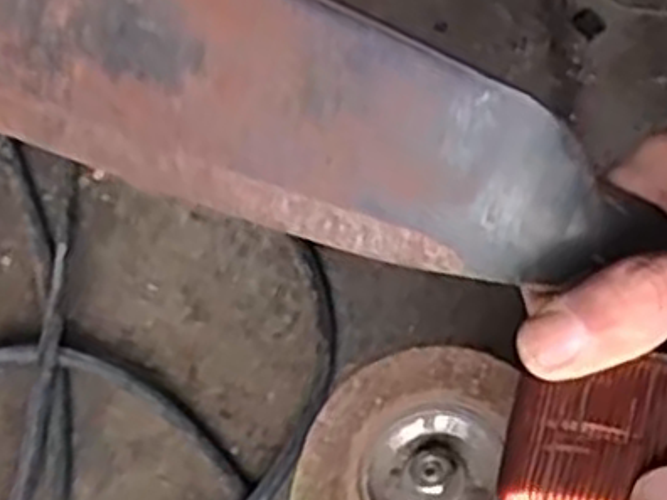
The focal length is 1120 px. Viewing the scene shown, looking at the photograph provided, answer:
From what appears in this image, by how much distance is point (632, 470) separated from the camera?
0.242 meters

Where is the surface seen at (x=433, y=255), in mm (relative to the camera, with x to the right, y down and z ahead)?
(30, 2, 330)

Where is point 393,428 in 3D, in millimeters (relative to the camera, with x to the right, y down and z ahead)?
(20, 60, 372)

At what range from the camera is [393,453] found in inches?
14.58

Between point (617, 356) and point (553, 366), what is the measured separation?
0.015 meters

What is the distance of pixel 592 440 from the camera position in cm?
24.4

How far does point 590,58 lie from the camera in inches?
32.40

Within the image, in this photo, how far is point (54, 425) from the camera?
2.305 ft

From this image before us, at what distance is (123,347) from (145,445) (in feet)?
0.232

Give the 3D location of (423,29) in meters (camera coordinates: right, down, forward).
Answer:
(0.066, -0.156, 0.812)

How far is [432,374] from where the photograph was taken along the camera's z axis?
0.373m

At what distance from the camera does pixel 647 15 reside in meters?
0.829

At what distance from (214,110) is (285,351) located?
1.213 feet

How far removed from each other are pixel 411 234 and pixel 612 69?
535 mm

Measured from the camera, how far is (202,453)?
2.205 ft

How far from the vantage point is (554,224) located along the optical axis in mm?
311
